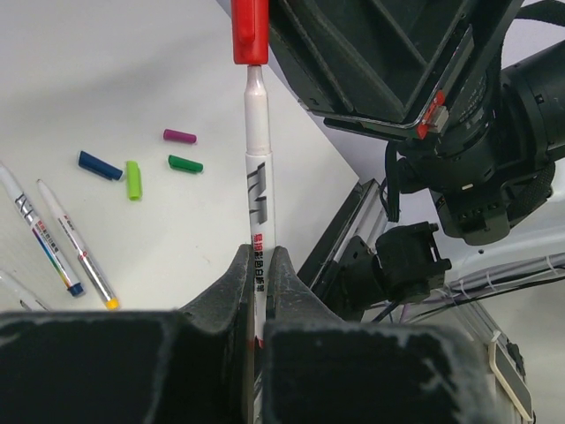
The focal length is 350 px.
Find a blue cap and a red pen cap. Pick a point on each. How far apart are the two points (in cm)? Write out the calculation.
Blue cap: at (89, 162), depth ≈ 33.0 cm
Red pen cap: at (250, 13), depth ≈ 9.7 cm
Gap in the image plane ≈ 17.6 cm
Depth gap = 33.0 - 9.7 = 23.3 cm
Straight-line distance = √(gap in the image plane² + depth gap²) = √(17.6² + 23.3²) = 29.2 cm
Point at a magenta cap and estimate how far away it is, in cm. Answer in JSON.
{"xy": [169, 134], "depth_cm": 41.1}
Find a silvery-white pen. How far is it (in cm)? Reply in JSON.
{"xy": [86, 261], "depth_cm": 29.1}
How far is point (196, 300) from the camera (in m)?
0.090
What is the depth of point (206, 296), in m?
0.092
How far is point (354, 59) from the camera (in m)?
0.116
